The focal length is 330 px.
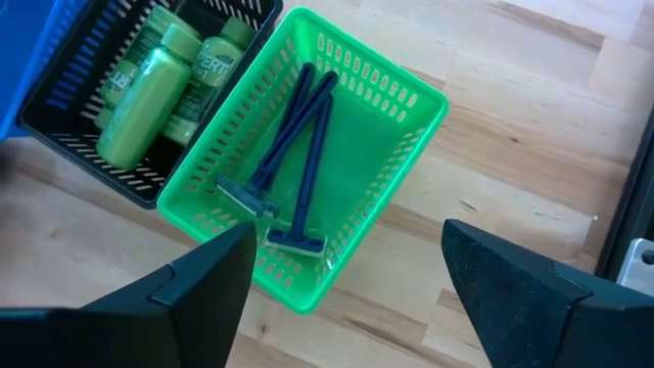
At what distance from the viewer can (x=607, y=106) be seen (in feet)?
0.82

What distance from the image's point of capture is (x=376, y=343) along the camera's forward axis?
0.805ft

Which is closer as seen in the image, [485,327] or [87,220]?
[485,327]

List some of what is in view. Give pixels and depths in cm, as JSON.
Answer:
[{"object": "black tray", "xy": [72, 153], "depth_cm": 21.0}, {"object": "green tray", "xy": [393, 123], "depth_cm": 25.1}]

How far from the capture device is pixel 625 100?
0.25 metres

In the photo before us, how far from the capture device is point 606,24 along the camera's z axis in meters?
0.26

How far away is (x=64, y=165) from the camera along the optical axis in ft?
0.87

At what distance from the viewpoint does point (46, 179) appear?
264 mm

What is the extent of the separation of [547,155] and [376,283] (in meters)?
0.16

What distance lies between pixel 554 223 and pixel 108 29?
366 mm

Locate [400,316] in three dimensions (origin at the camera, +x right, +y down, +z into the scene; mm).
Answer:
(54, 98, 246)

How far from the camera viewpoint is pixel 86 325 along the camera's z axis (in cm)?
4.0

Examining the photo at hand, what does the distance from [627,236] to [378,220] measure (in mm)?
175

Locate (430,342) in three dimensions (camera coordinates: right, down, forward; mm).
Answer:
(76, 117, 244)

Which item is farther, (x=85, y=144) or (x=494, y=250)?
(x=85, y=144)

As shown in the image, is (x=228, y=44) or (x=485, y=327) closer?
(x=485, y=327)

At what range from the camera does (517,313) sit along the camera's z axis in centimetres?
7.3

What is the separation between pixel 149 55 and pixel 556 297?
0.792 feet
